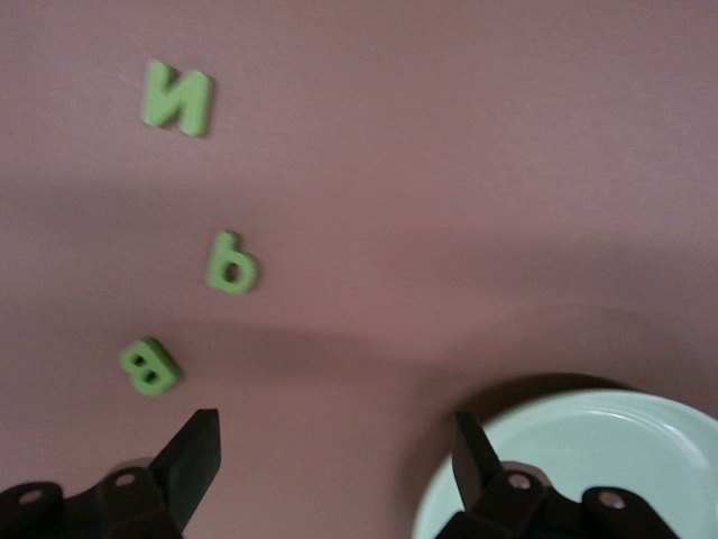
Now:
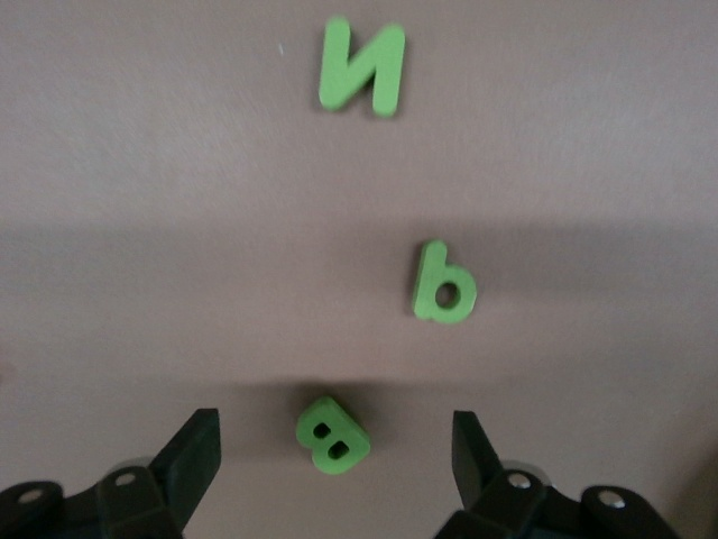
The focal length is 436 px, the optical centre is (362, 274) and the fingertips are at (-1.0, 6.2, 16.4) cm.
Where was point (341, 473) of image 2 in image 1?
[158, 396]
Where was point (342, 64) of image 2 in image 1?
[160, 94]
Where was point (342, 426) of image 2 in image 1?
[156, 360]
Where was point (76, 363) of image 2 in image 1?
out of view
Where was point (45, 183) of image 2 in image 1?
out of view
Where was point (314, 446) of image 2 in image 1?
[133, 371]
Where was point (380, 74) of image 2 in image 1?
[188, 106]
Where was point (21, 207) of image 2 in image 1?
out of view
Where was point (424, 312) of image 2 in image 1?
[215, 284]
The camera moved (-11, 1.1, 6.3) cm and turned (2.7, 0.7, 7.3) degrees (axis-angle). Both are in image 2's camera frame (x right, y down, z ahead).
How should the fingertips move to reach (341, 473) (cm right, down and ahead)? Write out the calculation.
Match in image 1: (158, 396)
Lens distortion: small
With the camera's turn undone = (158, 396) rotated by (-2.7, -0.7, -7.3) degrees = (167, 445)
Shift in x = 167 - 341 = -174 px
Pixels from centre = 167 - 362 = -195 px
Depth = (focal length × move right - pixels from centre × move ahead) / shift = (436 × (-11) - (-195) × 6.3) / (-174) = (-4796 - (-1228.5)) / (-174) = -3567.5 / (-174) = 20.5 cm
Right of the camera = (x - centre x) × depth / focal length = (341 - 362) × 20.5 / 436 = -1.0 cm
Down from the camera = (y - centre y) × depth / focal length = (473 - 274) × 20.5 / 436 = 9.4 cm
Offset = (right, down, depth) - fingertips = (-1.0, 9.4, 20.5) - (-1.0, 6.2, 16.4) = (0.0, 3.2, 4.1) cm
Would closing now pinch that exact spot? no
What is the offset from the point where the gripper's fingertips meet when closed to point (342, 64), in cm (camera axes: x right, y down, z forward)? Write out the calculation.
Match in image 1: (160, 94)
Lens distortion: small
With the camera's turn undone = (160, 94) rotated by (-2.7, -0.7, -7.3) degrees = (137, 143)
Shift in x = 137 - 342 = -205 px
Pixels from centre = 137 - 362 = -225 px
Depth = (focal length × move right - pixels from centre × move ahead) / shift = (436 × (-11) - (-225) × 6.3) / (-205) = (-4796 - (-1417.5)) / (-205) = -3378.5 / (-205) = 16.5 cm
Right of the camera = (x - centre x) × depth / focal length = (342 - 362) × 16.5 / 436 = -0.8 cm
Down from the camera = (y - centre y) × depth / focal length = (64 - 274) × 16.5 / 436 = -7.9 cm
Offset = (right, down, depth) - fingertips = (-0.8, -7.9, 16.5) - (-1.0, 6.2, 16.4) = (0.2, -14.1, 0.1) cm
Would closing now pinch that exact spot? no
